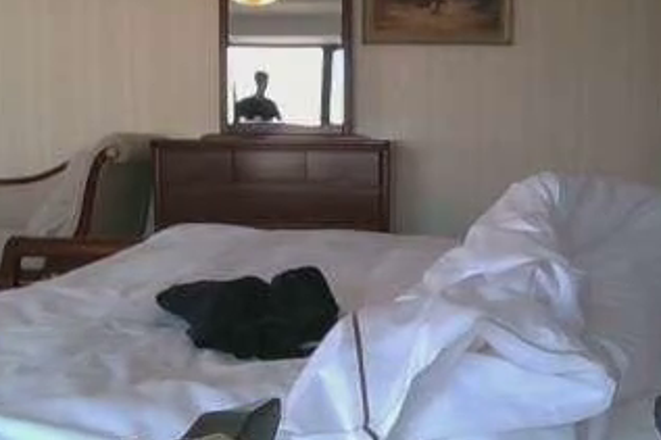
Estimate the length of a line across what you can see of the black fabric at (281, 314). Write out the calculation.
Actual span ≈ 22.8 cm
Opposite edges: (190, 327), (337, 307)
Span in pixels = √((337 - 190)² + (327 - 307)²) = 148 px
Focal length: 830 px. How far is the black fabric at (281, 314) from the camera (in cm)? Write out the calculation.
Depth = focal length · actual span / span in pixels = 830 · 22.8 / 148 = 127.9 cm
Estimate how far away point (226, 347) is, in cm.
116.3
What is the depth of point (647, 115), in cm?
439.3
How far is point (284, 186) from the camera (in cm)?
398.1
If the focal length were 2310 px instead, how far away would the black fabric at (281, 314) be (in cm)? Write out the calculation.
Depth = focal length · actual span / span in pixels = 2310 · 22.8 / 148 = 355.9 cm
